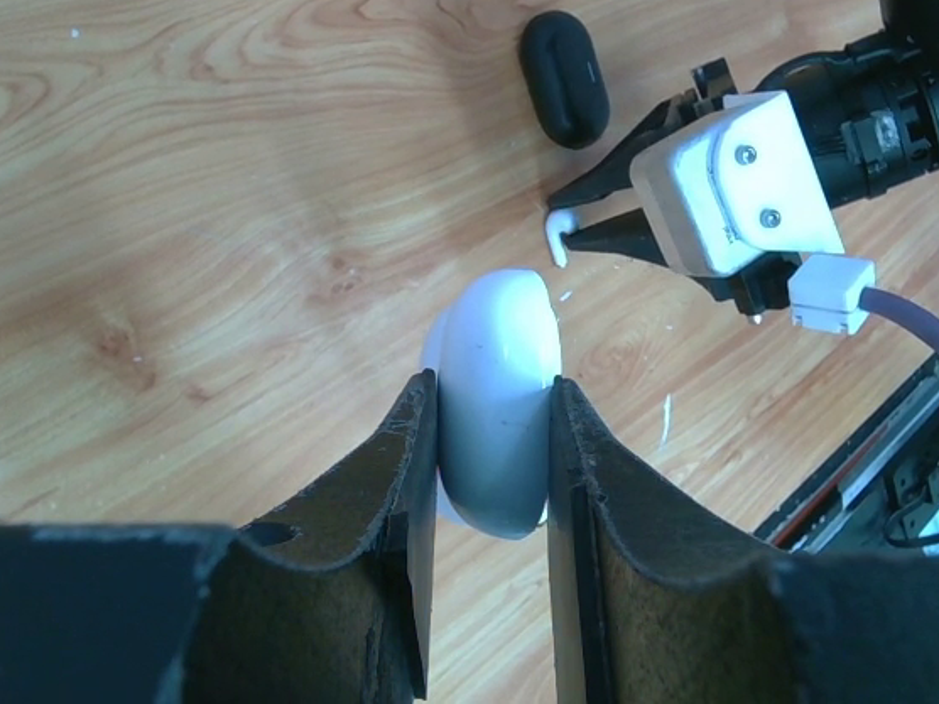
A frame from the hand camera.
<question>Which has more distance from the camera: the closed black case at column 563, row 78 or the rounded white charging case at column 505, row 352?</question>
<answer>the closed black case</answer>
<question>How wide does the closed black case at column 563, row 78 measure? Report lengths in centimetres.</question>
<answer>3.8 centimetres</answer>
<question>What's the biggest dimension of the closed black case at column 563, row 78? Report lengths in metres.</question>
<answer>0.068 metres</answer>
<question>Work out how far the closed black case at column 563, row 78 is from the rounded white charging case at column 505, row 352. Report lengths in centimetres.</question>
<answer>25.1 centimetres</answer>
